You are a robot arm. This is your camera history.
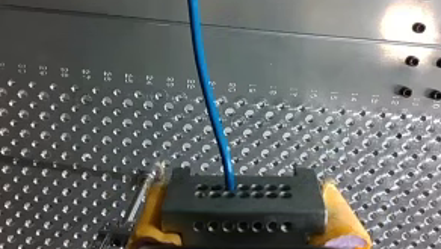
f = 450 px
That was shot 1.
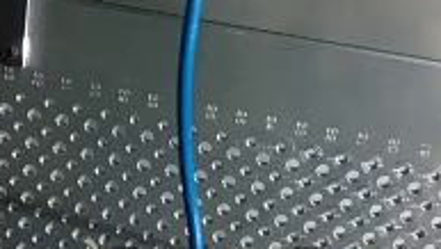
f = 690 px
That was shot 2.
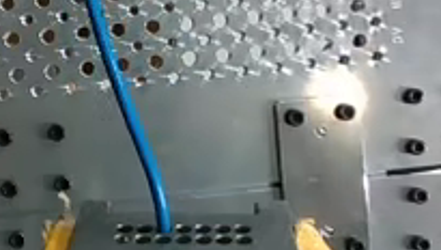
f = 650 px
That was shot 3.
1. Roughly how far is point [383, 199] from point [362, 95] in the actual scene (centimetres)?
Approximately 6.5 cm.
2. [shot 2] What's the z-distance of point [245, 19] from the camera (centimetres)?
Depth: 44.3 cm.
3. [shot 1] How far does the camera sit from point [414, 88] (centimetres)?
Point [414, 88] sits about 43.6 cm away.
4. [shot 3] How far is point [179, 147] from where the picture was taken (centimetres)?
Somewhere near 38.1 cm.
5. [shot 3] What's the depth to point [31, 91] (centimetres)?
It's roughly 36.7 cm from the lens.
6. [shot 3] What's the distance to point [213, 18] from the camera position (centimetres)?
37.9 cm.
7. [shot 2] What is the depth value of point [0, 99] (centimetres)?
About 47.3 cm.
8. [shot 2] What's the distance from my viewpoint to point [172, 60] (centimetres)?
Roughly 45.4 cm.
